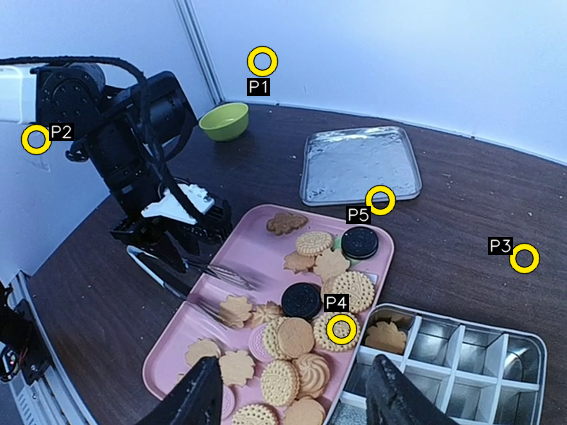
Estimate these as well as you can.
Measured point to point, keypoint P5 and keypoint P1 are 48.1 centimeters apart.
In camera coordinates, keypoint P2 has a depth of 47.2 centimeters.
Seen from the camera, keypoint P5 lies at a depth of 42.0 centimeters.
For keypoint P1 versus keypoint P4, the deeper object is keypoint P1.
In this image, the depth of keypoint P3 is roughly 30.0 centimeters.
